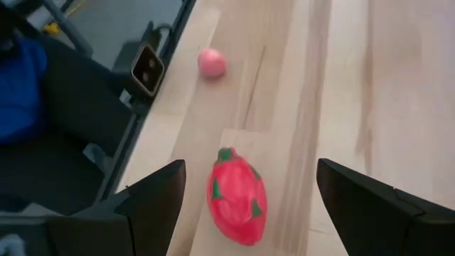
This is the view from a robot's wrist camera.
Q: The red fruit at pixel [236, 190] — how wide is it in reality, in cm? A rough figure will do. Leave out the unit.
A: 4
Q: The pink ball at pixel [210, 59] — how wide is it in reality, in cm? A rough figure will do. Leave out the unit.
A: 3
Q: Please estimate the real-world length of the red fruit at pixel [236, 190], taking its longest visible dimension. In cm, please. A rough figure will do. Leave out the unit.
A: 7
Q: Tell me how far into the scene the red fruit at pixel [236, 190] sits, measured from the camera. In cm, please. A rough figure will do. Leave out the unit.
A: 17
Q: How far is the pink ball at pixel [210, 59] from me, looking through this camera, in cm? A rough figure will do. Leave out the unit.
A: 25
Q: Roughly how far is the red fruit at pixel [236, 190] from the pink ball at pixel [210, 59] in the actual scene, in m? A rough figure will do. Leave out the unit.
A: 0.15
